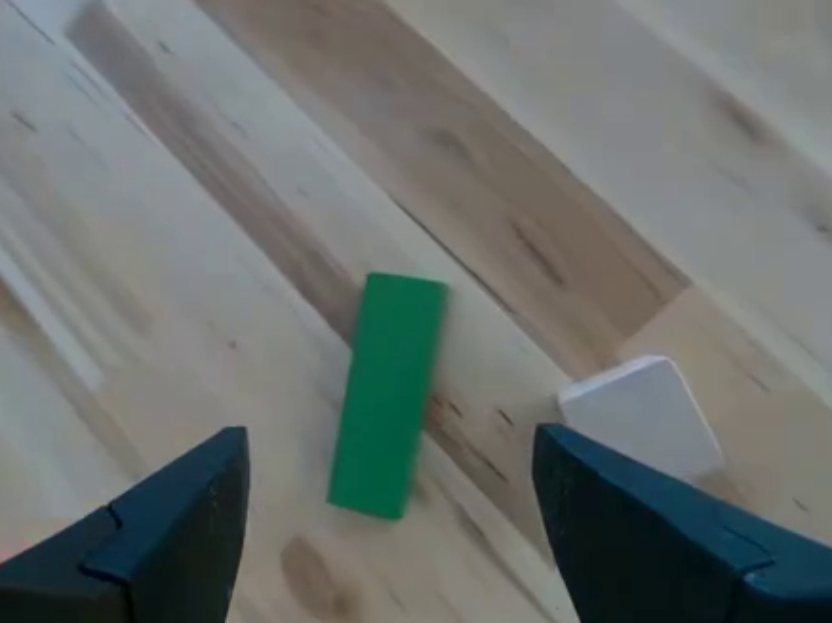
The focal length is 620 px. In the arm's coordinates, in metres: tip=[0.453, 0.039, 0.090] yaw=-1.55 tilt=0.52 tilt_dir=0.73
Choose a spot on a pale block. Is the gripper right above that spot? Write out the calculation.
Pale block: at (640, 414)
Where the gripper would land: (477, 412)
Gap right in the image ≈ 0.046 m
Gap up in the image ≈ 0.002 m
Image right, in the arm's axes = (cos(yaw), sin(yaw)) = (cos(-1.55), sin(-1.55)) = (0.021, -1.000)
Image up, in the arm's axes = (-sin(yaw), cos(yaw)) = (1.000, 0.021)
Move = gap right × image right + gap up × image up = 0.046 × (0.021, -1.000) + 0.002 × (1.000, 0.021) = (0.003, -0.046) m
New position = tip + move = (0.453, 0.039) + (0.003, -0.046) = (0.456, -0.007) m
Length of the move = √(0.003² + (-0.046)²) = 0.046 m
Lined up (within 0.02 m)? 0.046 ≥ 0.02, so no
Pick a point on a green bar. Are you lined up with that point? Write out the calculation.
Green bar: at (389, 397)
Where the gripper would land: (477, 412)
Gap right in the image ≈ -0.024 m
Gap up in the image ≈ 0.005 m
Image right, in the arm's axes = (cos(yaw), sin(yaw)) = (cos(-1.55), sin(-1.55)) = (0.021, -1.000)
Image up, in the arm's axes = (-sin(yaw), cos(yaw)) = (1.000, 0.021)
Move = gap right × image right + gap up × image up = -0.024 × (0.021, -1.000) + 0.005 × (1.000, 0.021) = (0.004, 0.024) m
New position = tip + move = (0.453, 0.039) + (0.004, 0.024) = (0.457, 0.063) m
Length of the move = √(0.004² + 0.024²) = 0.024 m
Lined up (within 0.02 m)? 0.024 ≥ 0.02, so no
